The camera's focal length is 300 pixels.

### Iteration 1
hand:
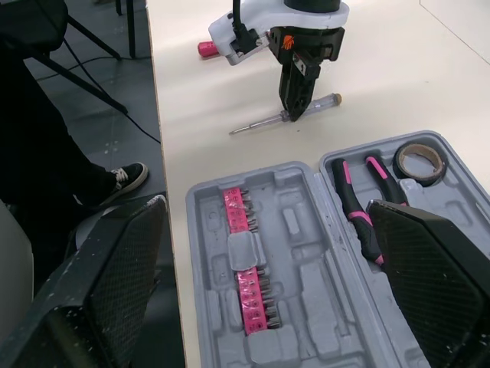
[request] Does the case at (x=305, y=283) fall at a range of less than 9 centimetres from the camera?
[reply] No
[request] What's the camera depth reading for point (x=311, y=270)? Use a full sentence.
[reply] Point (x=311, y=270) is at a depth of 23.0 centimetres.
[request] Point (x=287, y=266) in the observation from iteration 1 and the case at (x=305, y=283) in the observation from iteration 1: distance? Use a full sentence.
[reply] Measured point to point, point (x=287, y=266) in the observation from iteration 1 and the case at (x=305, y=283) in the observation from iteration 1 are 2.2 centimetres apart.

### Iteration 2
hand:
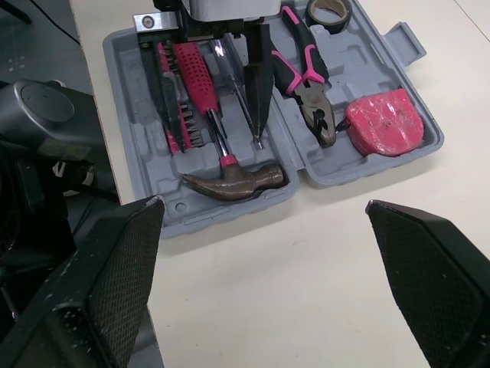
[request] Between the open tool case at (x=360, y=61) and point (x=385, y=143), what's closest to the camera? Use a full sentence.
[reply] For the open tool case at (x=360, y=61) versus point (x=385, y=143), closer to the camera is point (x=385, y=143).
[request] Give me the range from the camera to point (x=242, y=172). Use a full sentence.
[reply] The photo places point (x=242, y=172) at a depth of 22.7 centimetres.
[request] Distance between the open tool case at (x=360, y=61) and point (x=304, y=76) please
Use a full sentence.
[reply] The vector from the open tool case at (x=360, y=61) to point (x=304, y=76) has a length of 6.0 centimetres.

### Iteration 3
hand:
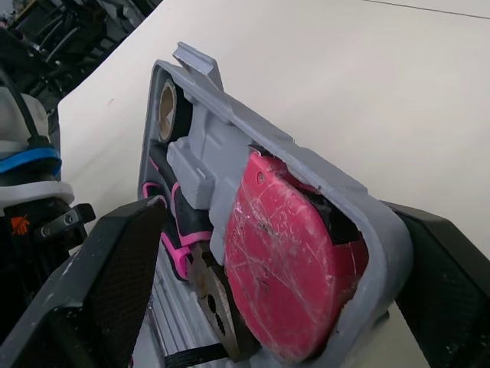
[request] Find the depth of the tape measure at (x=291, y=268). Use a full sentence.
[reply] The tape measure at (x=291, y=268) has a depth from the camera of 7.7 centimetres.
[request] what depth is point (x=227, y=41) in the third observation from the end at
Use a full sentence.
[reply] The camera sees point (x=227, y=41) in the third observation from the end at a depth of 25.2 centimetres.

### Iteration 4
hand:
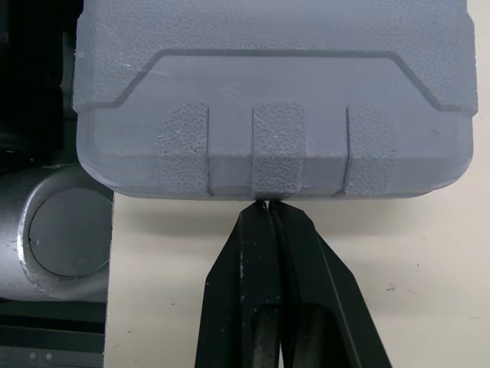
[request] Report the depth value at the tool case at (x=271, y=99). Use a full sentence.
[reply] The tool case at (x=271, y=99) is at a depth of 7.6 centimetres.
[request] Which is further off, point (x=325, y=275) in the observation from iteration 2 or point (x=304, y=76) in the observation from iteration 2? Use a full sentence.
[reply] Measured from the camera, the farther of point (x=325, y=275) in the observation from iteration 2 and point (x=304, y=76) in the observation from iteration 2 is point (x=304, y=76) in the observation from iteration 2.
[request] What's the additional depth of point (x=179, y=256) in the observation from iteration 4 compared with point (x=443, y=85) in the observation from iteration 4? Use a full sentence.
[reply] Measured from the camera, point (x=179, y=256) in the observation from iteration 4 sits behind point (x=443, y=85) in the observation from iteration 4 by 4.4 centimetres.
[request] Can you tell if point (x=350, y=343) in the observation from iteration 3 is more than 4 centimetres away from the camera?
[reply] Yes
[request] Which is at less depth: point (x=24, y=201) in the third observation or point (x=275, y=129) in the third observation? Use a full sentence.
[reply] Depth-wise, of point (x=24, y=201) in the third observation and point (x=275, y=129) in the third observation, the nearer is point (x=275, y=129) in the third observation.
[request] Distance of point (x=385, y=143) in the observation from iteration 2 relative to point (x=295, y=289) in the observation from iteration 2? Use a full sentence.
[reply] The distance separating point (x=295, y=289) in the observation from iteration 2 and point (x=385, y=143) in the observation from iteration 2 is roughly 13.2 centimetres.
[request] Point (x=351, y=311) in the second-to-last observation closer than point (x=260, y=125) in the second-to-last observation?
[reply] Yes
